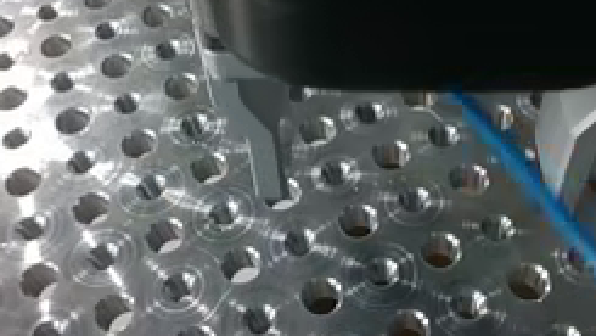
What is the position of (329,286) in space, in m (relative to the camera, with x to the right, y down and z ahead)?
(0.007, 0.026, 0.165)

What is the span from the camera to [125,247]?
0.17 m

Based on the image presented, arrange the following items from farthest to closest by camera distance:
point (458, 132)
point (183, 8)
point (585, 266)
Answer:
point (183, 8), point (458, 132), point (585, 266)

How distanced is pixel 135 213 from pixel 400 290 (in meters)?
0.07

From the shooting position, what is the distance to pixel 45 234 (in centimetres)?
18.0

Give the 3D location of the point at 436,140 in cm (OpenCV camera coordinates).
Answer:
(3.5, -0.7, 18.3)

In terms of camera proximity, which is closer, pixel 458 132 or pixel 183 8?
pixel 458 132

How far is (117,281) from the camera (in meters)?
0.17

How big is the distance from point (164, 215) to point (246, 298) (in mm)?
30

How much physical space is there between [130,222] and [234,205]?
0.03 m

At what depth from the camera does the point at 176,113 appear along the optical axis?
195 millimetres

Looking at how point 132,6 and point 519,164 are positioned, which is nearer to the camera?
point 519,164

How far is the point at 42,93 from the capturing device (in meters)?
0.20

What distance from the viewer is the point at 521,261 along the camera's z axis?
0.16 meters

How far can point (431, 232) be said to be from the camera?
167 mm

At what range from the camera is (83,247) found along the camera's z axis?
0.18m

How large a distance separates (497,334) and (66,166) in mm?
111

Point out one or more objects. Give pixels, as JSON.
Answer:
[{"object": "blue cable", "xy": [580, 237]}]
